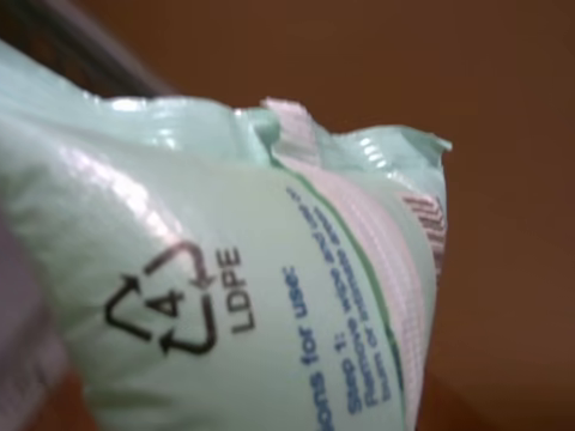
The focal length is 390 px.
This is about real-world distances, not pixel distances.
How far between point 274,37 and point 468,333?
2.101 ft

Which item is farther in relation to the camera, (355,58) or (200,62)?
(200,62)

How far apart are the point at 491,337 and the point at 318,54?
0.612 meters

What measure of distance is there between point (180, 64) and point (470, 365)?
806mm

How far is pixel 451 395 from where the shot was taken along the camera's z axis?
0.891m

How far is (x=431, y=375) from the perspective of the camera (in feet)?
2.873

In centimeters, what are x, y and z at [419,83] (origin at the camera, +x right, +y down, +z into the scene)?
(16.7, -16.7, 48.8)

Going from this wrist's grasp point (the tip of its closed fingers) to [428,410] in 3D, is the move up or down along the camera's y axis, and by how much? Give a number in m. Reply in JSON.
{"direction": "down", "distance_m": 0.379}

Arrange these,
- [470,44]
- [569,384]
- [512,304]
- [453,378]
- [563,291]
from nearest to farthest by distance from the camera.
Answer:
[470,44], [563,291], [512,304], [569,384], [453,378]

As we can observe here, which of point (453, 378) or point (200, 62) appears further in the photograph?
point (453, 378)

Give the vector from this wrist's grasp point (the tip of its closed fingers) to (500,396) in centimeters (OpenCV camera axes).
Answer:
(47.2, 36.8, 75.7)

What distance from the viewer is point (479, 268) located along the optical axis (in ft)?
2.116

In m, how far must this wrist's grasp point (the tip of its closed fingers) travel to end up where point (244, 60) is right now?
0.515

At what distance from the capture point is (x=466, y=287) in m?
0.680

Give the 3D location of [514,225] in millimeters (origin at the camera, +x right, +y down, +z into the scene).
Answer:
(337, 15, 574)

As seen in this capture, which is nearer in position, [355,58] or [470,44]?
[470,44]

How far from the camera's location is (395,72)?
489 millimetres

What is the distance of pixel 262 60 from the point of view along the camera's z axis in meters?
0.535

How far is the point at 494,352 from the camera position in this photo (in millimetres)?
765

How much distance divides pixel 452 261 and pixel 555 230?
15.6cm

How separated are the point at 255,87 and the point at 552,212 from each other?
45.6 centimetres

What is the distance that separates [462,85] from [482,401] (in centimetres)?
75.2

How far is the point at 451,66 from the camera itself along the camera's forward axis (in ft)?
1.523

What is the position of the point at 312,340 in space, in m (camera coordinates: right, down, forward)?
(0.004, 0.022, 0.068)

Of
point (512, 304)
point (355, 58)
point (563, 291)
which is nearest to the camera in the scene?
point (355, 58)

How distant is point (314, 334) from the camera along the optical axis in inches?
2.69

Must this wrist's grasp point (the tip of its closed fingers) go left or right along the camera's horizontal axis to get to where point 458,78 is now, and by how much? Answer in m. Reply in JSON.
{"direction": "right", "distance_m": 0.208}
